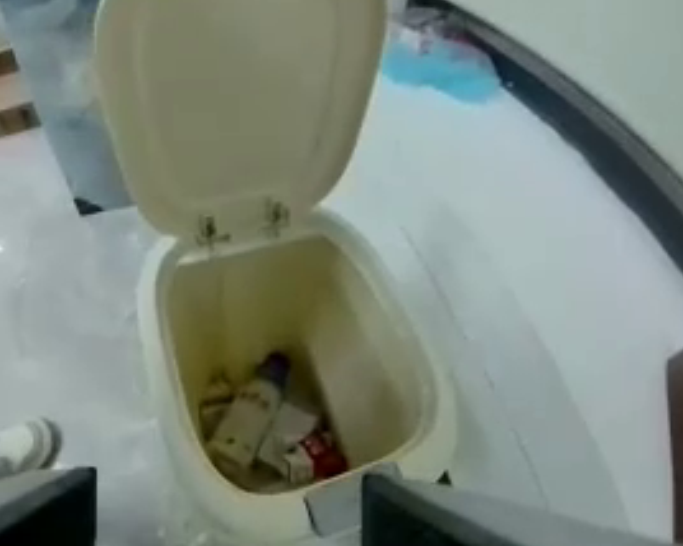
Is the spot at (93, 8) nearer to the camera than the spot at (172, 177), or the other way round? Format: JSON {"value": "spot at (172, 177)"}
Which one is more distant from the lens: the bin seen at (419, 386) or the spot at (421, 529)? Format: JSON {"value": "bin seen at (419, 386)"}
